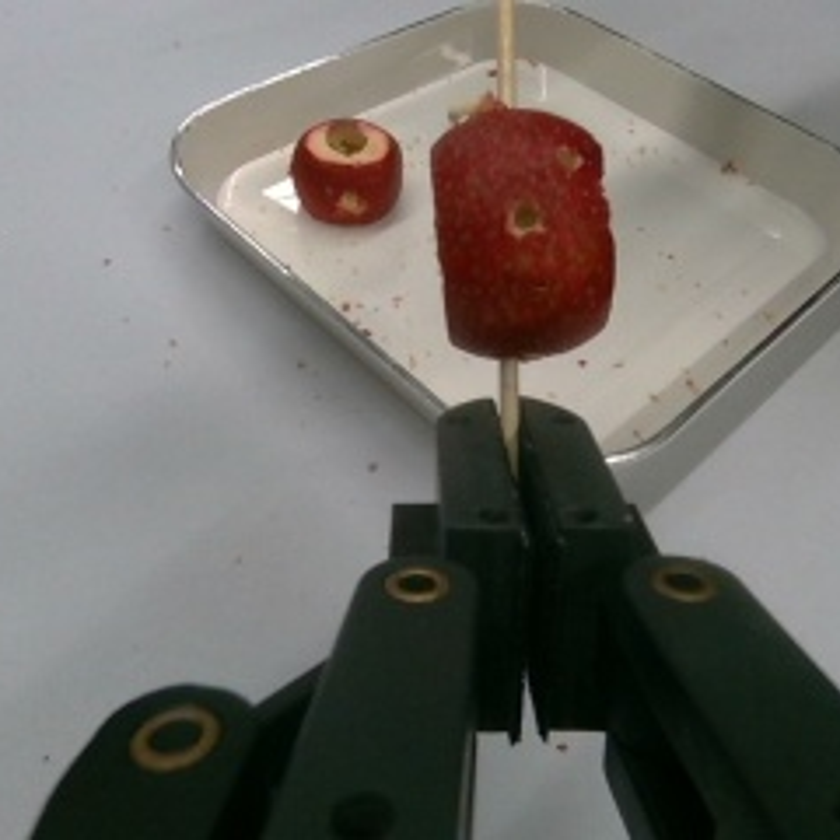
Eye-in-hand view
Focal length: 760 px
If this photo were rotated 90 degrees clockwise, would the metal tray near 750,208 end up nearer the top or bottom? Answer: bottom
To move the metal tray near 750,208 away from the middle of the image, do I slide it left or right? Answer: right
